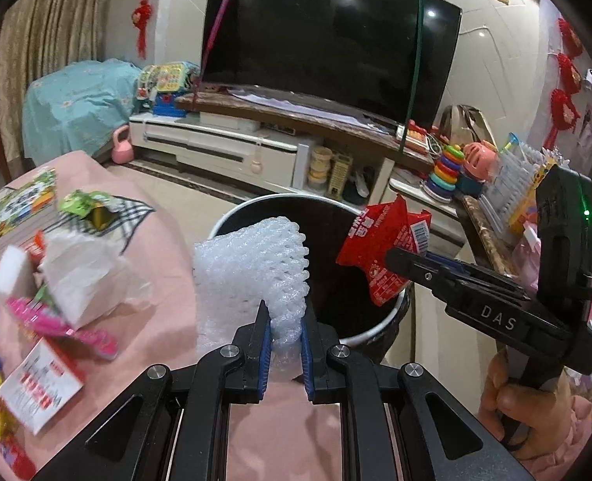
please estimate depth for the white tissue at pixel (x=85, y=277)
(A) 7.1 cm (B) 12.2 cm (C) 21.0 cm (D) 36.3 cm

B

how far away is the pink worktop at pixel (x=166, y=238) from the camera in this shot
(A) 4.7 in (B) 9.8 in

B

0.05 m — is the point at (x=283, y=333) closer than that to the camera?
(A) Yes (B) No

B

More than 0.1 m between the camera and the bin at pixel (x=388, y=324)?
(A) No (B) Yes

B

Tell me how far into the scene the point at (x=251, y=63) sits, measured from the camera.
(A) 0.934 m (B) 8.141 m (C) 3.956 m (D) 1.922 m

A

